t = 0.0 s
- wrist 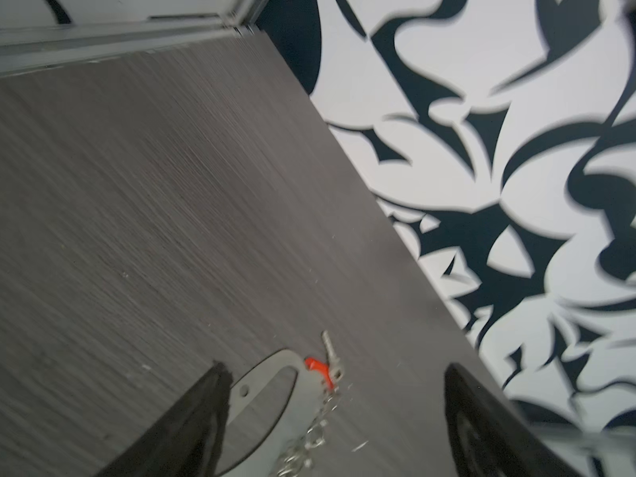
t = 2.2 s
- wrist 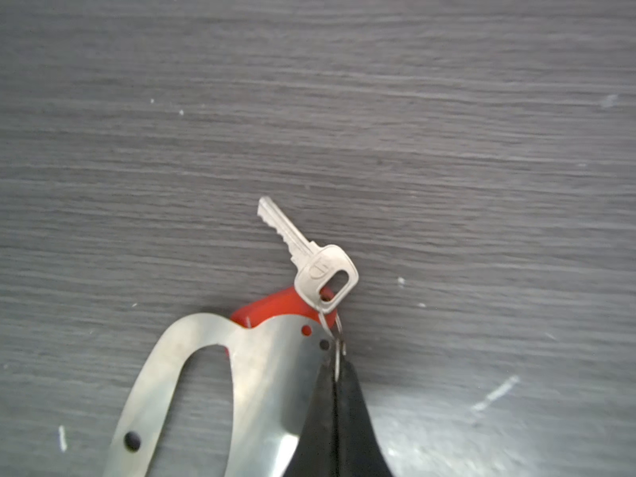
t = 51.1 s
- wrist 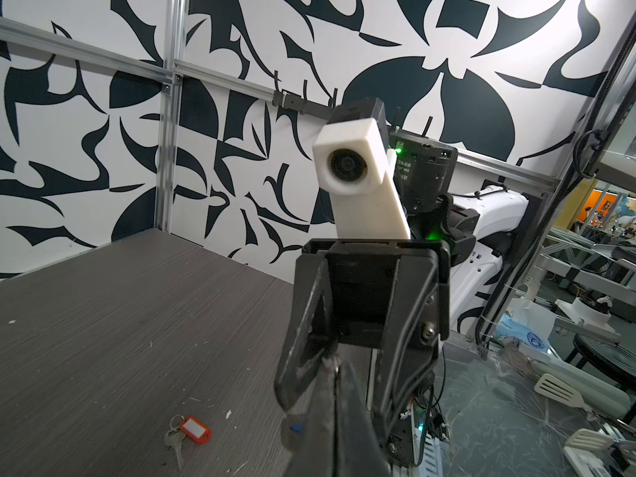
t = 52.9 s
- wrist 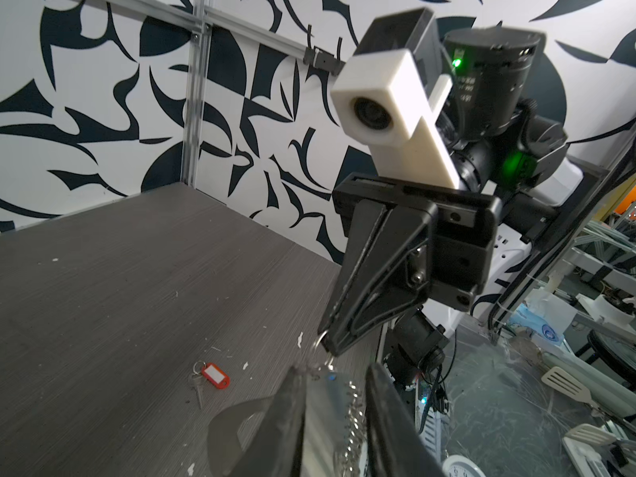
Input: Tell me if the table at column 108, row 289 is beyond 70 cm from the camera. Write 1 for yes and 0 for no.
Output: 0
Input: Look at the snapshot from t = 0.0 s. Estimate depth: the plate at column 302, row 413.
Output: approximately 26.9 cm
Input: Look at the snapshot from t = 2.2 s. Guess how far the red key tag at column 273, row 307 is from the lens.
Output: approximately 11.4 cm
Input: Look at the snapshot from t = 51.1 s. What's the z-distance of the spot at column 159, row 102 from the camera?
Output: approximately 76.0 cm
